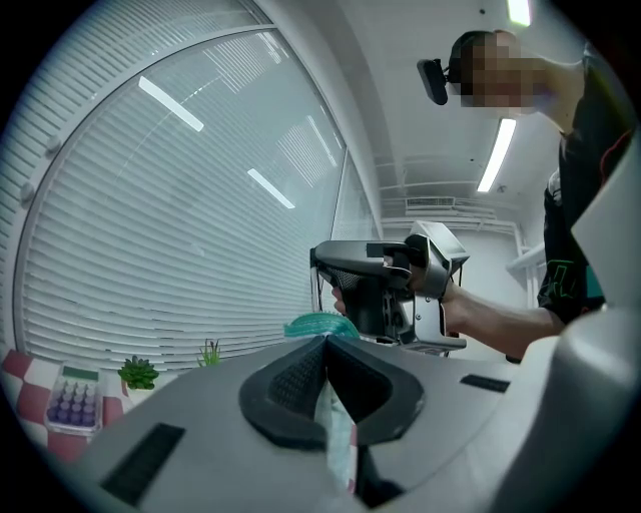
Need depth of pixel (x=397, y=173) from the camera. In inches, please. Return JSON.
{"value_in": 93.0}

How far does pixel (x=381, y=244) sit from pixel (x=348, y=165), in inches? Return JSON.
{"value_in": 53.6}

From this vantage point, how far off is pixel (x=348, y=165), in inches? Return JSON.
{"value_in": 48.2}

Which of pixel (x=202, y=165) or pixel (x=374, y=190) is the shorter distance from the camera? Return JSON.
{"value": "pixel (x=202, y=165)"}

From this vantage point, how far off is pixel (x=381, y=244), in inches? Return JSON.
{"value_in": 6.0}

